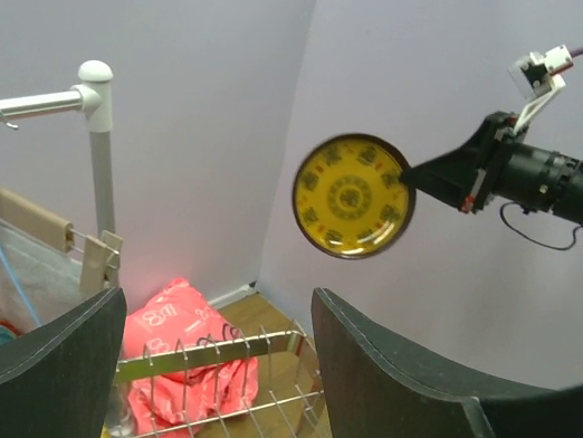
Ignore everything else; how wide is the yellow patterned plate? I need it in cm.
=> 13.4
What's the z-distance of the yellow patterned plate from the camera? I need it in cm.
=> 53.6
